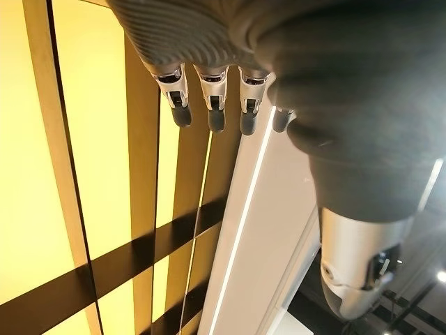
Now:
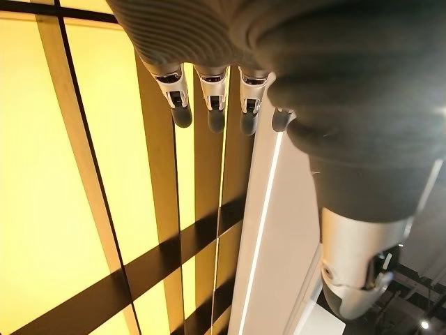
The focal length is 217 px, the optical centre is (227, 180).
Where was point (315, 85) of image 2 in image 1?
on the gripper
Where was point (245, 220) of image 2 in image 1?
[224, 222]
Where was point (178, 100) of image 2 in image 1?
on the gripper
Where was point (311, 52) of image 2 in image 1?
on the gripper
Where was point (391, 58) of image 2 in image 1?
on the gripper
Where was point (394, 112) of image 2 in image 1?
on the gripper
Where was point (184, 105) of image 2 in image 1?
on the gripper
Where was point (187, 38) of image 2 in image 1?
on the gripper
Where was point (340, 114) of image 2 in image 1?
on the gripper
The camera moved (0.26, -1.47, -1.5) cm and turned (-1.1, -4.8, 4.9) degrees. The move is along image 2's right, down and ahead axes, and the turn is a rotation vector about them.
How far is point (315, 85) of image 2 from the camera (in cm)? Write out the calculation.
In image 1: it moves with the camera, so can't triangulate
Depth by eye ≈ 6.2 cm
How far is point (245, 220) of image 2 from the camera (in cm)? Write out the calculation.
In image 1: (224, 222)
Lens distortion: small
Without the rotation = (224, 222) rotated by (1.1, 4.8, -4.9) degrees = (246, 217)
Shift in y = 217 - 220 = -3 px, too small to triangulate
Depth by eye ≈ 116.6 cm
